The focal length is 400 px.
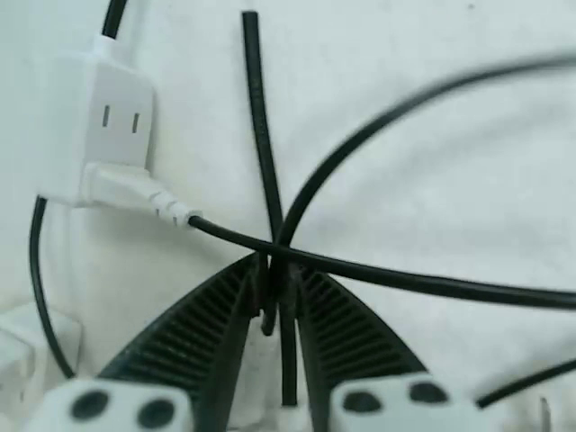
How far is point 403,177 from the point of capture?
127 mm

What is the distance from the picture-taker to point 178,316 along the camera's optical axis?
99 mm

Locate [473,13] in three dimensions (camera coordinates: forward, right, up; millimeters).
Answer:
(114, 49, 57)

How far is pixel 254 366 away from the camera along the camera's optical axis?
0.153 m

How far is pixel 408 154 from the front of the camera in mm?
125

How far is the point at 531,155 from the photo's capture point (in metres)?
0.116

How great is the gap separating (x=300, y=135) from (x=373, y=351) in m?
0.073

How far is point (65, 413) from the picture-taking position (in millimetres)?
69

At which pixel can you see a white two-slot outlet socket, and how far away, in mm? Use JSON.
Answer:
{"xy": [118, 109], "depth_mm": 133}

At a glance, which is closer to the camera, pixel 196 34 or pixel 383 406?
pixel 383 406

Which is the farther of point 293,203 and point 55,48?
point 55,48

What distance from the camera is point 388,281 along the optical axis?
0.363 feet

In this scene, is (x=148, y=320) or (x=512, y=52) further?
(x=148, y=320)

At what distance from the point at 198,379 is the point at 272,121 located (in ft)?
0.279

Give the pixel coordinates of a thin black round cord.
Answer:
(259,135)

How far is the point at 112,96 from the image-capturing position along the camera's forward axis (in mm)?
130

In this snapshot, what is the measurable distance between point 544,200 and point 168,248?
0.419 ft

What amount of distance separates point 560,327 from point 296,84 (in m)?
0.110

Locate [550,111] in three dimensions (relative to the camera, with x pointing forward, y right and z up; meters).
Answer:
(0.113, 0.070, 0.029)
